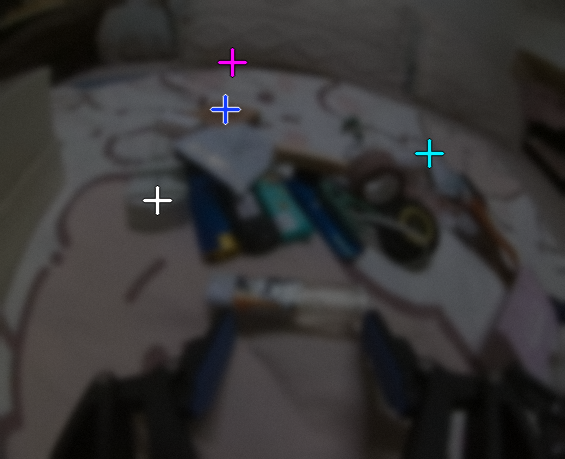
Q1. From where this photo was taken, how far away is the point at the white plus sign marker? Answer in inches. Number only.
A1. 5.8

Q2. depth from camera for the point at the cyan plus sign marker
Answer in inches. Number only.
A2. 9.5

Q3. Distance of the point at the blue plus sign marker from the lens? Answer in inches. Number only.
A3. 10.7

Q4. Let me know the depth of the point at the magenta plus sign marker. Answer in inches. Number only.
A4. 21.1

